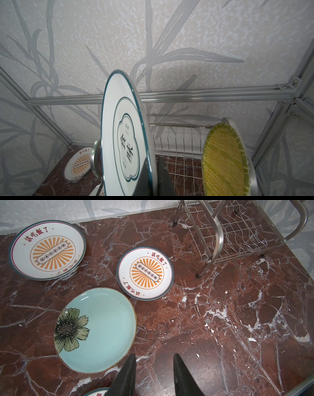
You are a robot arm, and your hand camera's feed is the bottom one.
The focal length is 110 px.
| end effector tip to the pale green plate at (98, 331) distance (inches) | 10 |
